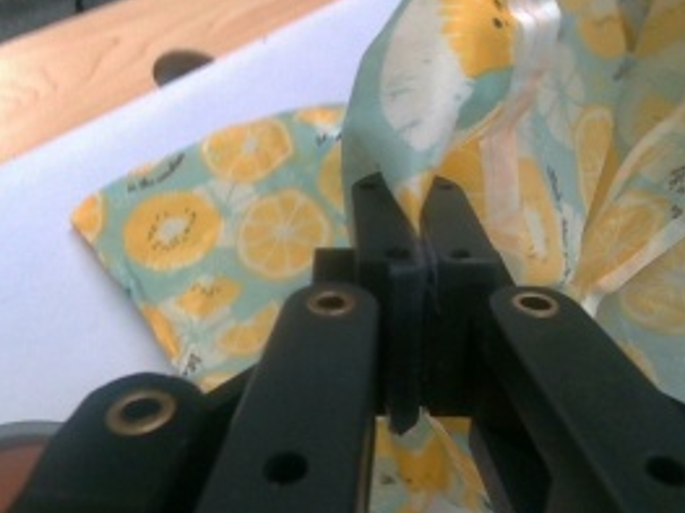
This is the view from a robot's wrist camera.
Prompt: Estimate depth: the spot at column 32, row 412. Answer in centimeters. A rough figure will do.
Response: 24

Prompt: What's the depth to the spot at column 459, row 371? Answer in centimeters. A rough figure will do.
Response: 9

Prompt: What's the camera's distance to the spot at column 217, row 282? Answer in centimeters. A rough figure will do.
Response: 29

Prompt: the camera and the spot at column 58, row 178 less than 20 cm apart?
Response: No

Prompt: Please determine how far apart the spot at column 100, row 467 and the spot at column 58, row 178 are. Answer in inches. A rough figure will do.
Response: 11

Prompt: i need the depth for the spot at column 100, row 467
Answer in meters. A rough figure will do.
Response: 0.06

